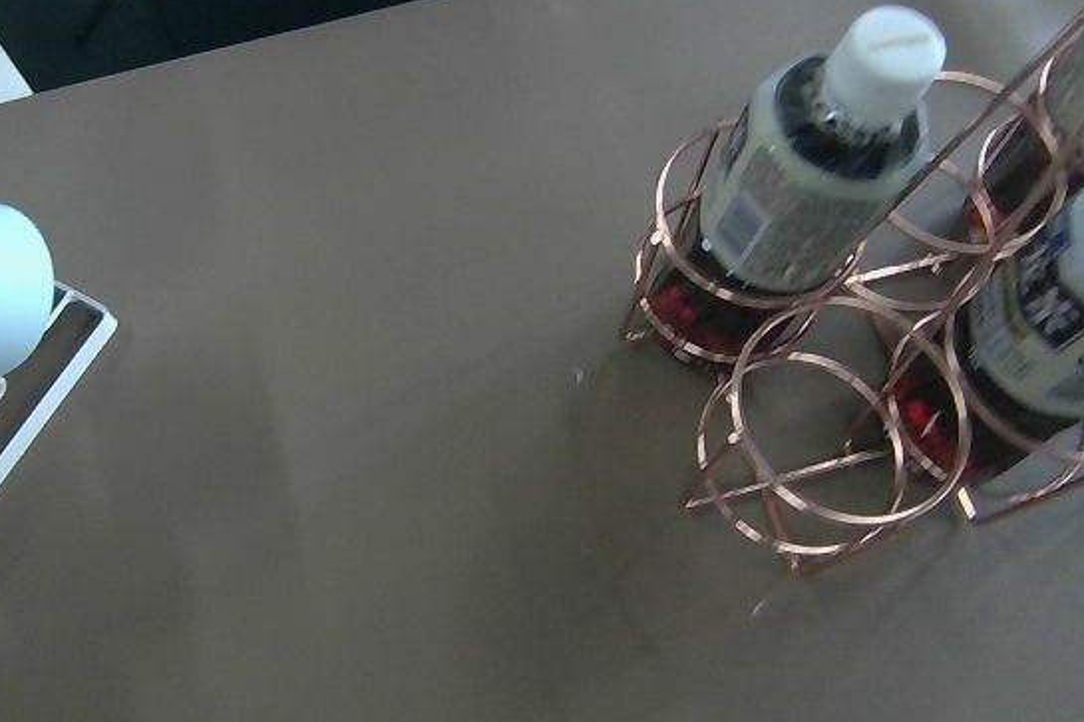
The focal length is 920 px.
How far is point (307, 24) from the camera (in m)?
0.623
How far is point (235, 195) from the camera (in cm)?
51.9
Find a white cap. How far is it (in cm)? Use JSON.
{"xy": [888, 56], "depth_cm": 27.8}
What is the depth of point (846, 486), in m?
0.440
